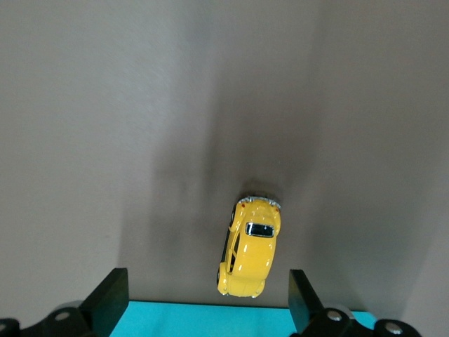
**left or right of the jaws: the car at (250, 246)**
right

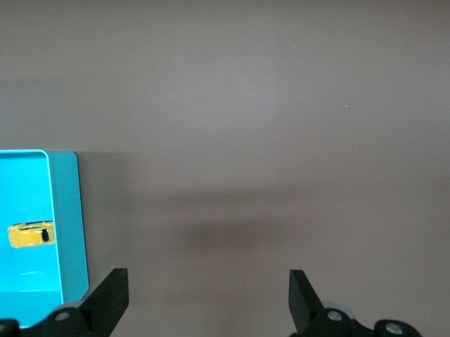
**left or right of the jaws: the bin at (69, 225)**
left

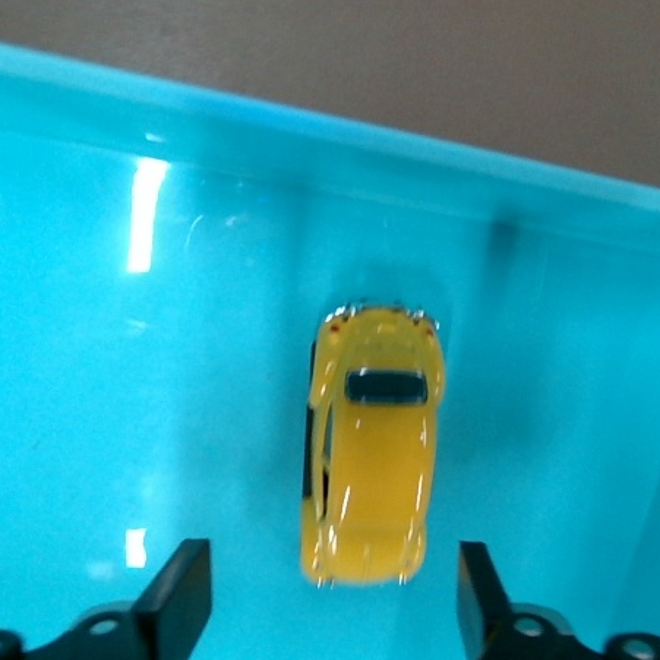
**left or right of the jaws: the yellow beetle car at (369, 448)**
right

